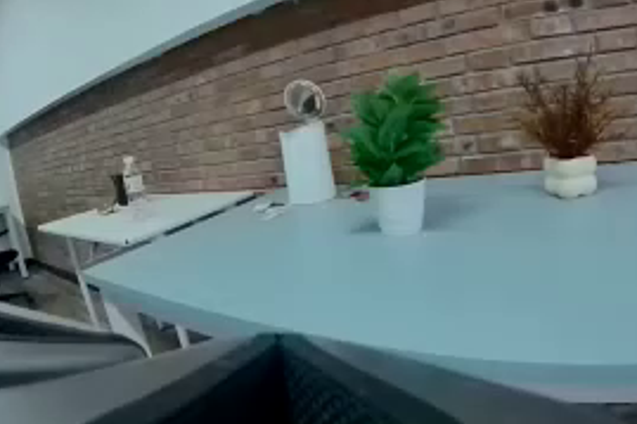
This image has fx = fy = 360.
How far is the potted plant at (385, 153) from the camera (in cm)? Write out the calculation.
Physical size ≈ 15.1 cm
Edges: (351, 153), (441, 153)
Size in the image = 441 - 351 = 90 px
Distance = focal length * physical size / size in the image = 360 * 15.1 / 90 = 60.4 cm
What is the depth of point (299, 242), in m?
0.675
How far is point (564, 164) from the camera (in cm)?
57.4
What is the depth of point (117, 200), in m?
1.564
